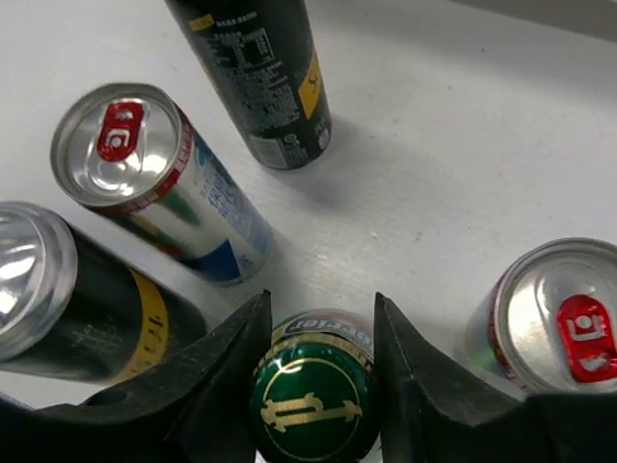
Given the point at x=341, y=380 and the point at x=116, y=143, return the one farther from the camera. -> the point at x=116, y=143
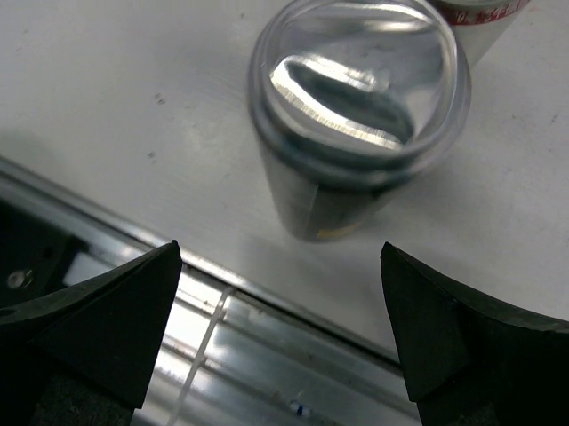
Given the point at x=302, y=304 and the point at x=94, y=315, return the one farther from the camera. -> the point at x=302, y=304
